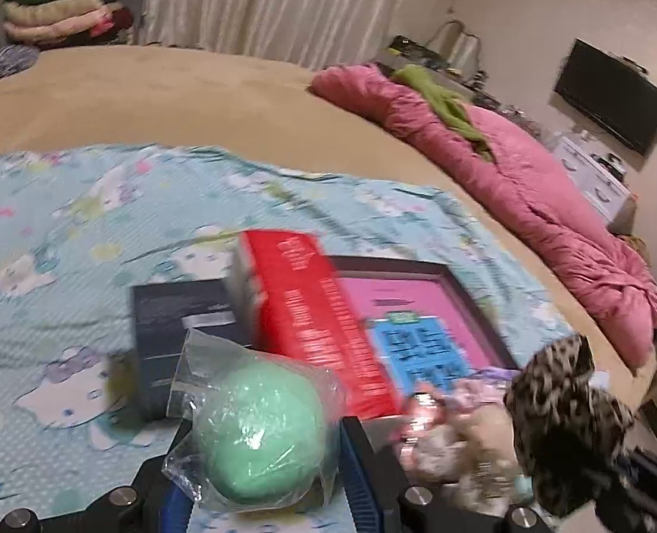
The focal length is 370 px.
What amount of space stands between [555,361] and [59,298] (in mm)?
359

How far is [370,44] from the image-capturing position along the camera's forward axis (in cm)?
286.7

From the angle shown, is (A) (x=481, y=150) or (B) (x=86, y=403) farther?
(A) (x=481, y=150)

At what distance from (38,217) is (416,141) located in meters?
0.964

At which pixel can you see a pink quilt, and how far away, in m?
(514, 190), 0.877 m

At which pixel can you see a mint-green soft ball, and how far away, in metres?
(258, 431), 0.083 metres

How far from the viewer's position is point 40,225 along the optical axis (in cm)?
31.6

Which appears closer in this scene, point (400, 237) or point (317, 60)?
point (400, 237)

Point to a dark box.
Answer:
(175, 343)

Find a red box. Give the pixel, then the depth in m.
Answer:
[312,315], 0.237 m

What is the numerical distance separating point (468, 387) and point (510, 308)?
309mm

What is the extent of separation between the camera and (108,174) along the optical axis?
1.326 feet

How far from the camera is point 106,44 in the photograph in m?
1.275

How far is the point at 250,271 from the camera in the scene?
0.841 feet

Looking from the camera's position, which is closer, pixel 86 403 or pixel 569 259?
pixel 86 403

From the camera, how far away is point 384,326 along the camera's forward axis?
0.376m

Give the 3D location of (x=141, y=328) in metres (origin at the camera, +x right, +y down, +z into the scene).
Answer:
(-0.119, 0.037, 0.209)

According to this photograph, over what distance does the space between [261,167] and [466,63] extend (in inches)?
127.28

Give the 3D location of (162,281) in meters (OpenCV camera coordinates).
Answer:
(-0.160, 0.011, 0.330)

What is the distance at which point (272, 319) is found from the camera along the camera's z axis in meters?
0.224

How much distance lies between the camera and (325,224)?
50.8 cm
